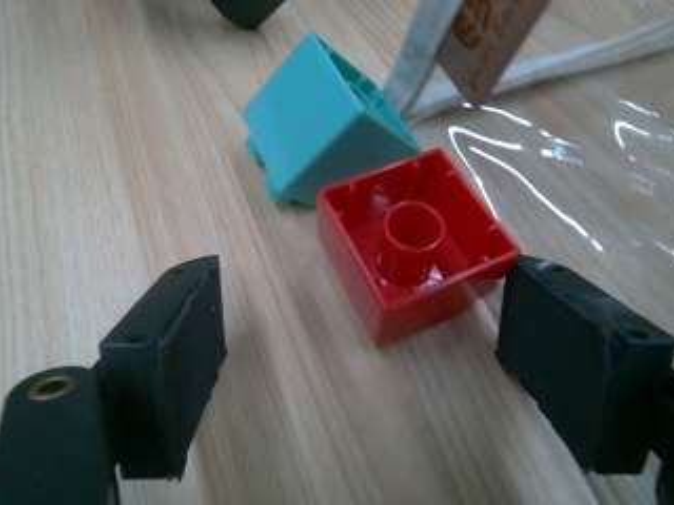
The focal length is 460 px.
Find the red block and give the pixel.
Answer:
[415,240]

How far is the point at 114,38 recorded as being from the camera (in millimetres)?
160

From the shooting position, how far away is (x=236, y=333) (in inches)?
4.18

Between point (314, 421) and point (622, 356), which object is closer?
point (622, 356)

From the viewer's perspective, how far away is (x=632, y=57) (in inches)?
6.21

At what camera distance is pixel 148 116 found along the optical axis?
141mm

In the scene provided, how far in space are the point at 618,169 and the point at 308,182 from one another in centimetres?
9.1

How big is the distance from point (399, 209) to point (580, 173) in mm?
74

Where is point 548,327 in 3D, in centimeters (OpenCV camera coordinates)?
(3.5, 1.2, 7.6)

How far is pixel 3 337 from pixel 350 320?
0.082 metres

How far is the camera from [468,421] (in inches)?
3.84

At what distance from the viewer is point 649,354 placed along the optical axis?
6.2 centimetres

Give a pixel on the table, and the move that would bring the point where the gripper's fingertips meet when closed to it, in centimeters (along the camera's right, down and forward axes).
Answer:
(13, 158), offset (-10.1, -3.4, 1.9)

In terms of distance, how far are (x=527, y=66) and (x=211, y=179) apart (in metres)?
0.108

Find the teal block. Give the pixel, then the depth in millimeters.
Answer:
[327, 118], 105 millimeters

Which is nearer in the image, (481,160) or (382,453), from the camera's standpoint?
(382,453)

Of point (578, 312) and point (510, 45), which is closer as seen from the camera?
point (578, 312)

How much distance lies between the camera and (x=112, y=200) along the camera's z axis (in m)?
0.125

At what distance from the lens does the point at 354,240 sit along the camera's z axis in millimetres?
104

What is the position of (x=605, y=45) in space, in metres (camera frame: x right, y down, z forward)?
(0.090, -0.070, 0.156)
